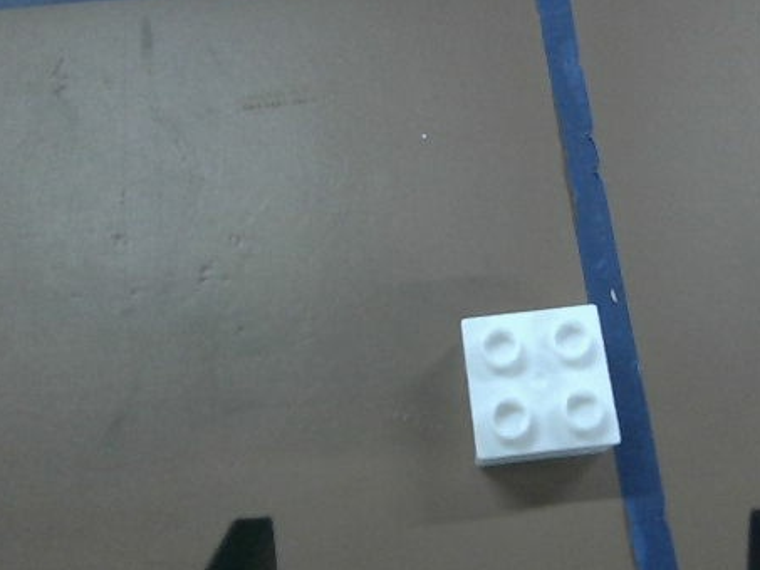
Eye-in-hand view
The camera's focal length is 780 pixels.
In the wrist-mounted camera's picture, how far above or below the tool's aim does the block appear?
Up: 2.3 centimetres
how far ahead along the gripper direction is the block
1.6 centimetres
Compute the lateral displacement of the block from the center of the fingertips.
Right: 0.8 centimetres
